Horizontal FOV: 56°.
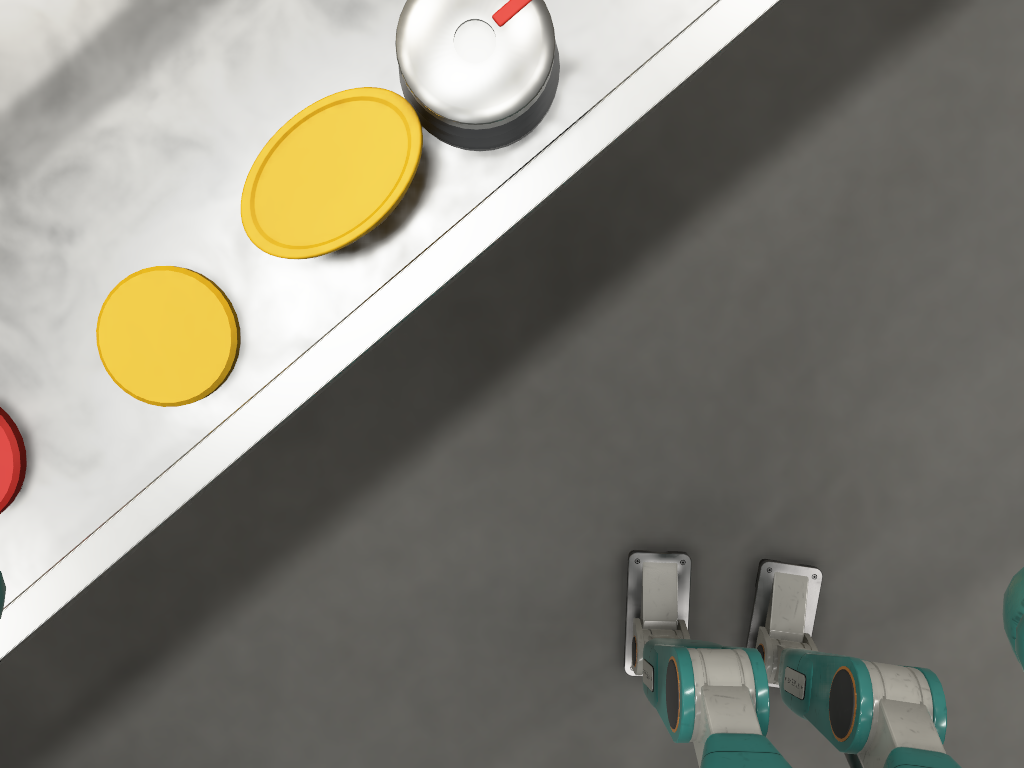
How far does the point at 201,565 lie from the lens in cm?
151.0

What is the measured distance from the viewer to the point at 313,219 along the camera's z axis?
0.56m

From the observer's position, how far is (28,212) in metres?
0.61

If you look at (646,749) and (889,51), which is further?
(646,749)

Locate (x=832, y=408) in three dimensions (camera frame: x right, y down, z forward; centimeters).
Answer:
(49.7, 3.8, 148.2)

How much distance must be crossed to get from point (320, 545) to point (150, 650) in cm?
32.3

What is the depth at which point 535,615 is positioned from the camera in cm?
151.4

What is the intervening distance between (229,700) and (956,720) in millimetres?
1162

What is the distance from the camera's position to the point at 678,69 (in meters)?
0.57

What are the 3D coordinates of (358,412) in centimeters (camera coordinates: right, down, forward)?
(-23.9, 4.4, 148.6)

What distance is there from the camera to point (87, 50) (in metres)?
0.60

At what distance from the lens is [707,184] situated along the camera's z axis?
4.764 feet

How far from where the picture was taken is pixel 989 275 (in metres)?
1.46

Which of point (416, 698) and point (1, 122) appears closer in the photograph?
point (1, 122)

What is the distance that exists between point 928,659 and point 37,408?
54.59 inches

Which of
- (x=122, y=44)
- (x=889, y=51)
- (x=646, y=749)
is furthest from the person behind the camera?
(x=646, y=749)

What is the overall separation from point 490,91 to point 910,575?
1.25 metres

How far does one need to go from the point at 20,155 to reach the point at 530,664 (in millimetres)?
1142

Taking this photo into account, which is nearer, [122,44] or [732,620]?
[122,44]

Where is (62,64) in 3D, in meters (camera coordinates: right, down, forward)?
(-0.283, -0.201, 0.601)

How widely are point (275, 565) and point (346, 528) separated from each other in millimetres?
128

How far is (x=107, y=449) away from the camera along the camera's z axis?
62.3cm

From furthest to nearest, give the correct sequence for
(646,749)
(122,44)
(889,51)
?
(646,749) → (889,51) → (122,44)
